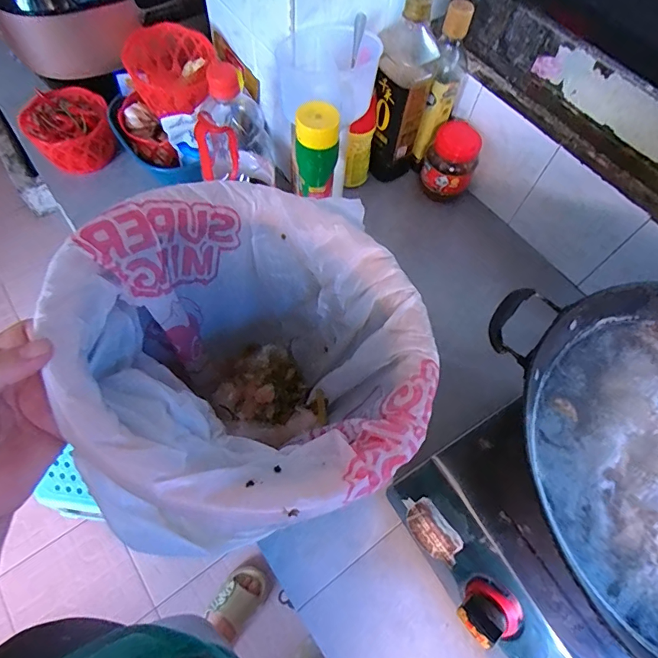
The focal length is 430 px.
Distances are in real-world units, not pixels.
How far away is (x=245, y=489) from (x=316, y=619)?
32.4 cm

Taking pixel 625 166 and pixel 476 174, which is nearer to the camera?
pixel 625 166

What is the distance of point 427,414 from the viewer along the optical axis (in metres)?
0.308

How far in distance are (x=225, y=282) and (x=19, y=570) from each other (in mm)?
1116

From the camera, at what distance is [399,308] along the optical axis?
370 mm

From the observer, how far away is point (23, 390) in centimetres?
27.3

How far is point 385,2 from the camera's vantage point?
573mm

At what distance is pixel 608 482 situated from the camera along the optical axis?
37.2 centimetres

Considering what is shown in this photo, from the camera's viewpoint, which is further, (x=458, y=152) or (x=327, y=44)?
(x=458, y=152)

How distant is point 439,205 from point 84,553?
3.889ft

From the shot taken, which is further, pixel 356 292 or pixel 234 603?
pixel 234 603

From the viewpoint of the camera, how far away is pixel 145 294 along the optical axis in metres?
0.339

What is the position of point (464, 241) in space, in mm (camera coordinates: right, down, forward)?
(227, -147, 725)

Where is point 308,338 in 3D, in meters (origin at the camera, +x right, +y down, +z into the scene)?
(-0.022, 0.011, 0.476)

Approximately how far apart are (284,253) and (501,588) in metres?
0.384

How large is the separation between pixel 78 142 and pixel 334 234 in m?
0.521

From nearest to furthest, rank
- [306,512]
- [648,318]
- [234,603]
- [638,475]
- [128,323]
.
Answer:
[306,512] < [128,323] < [638,475] < [648,318] < [234,603]

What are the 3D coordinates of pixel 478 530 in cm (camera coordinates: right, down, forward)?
(14.9, 20.0, 43.1)

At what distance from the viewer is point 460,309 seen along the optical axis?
0.675 meters

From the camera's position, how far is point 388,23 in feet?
1.968

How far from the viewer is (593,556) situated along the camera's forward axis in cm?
34.5

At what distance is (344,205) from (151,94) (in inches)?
17.55

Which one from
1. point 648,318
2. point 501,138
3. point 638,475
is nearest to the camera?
point 638,475
